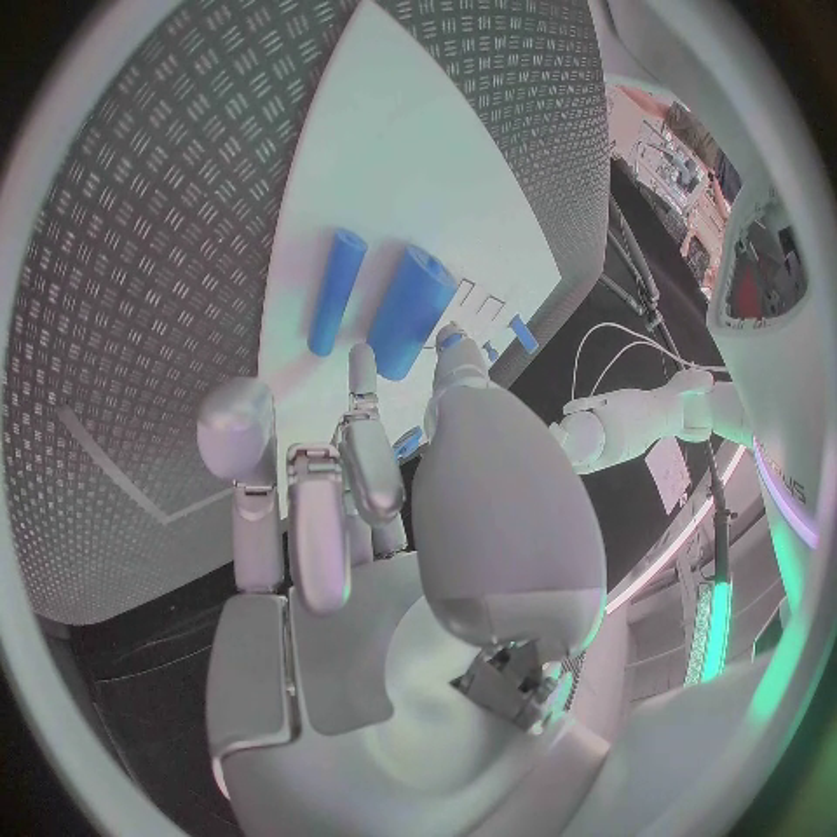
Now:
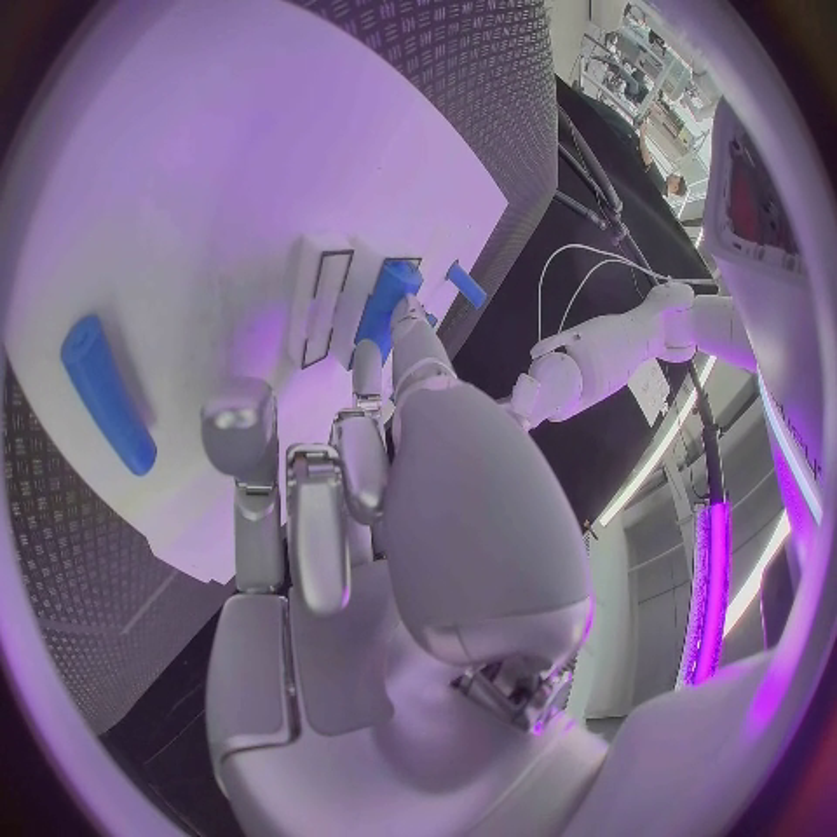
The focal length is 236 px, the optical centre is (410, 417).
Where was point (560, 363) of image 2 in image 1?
[587, 420]
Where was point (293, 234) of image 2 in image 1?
[448, 261]
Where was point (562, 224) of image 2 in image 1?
[603, 305]
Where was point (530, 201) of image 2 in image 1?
[578, 279]
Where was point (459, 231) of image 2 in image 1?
[524, 292]
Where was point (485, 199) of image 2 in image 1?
[545, 272]
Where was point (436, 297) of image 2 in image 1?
[499, 336]
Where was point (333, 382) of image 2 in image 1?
[421, 375]
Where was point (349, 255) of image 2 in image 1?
[472, 286]
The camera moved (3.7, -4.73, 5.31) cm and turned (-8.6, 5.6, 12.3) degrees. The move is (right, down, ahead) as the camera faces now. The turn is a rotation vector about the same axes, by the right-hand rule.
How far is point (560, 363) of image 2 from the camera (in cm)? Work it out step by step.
In image 1: (587, 420)
Lens distortion: too large to triangulate
Estimated depth ≈ 30.1 cm
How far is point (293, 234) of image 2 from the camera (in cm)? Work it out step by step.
In image 1: (448, 261)
Lens distortion: too large to triangulate
Estimated depth ≈ 7.5 cm
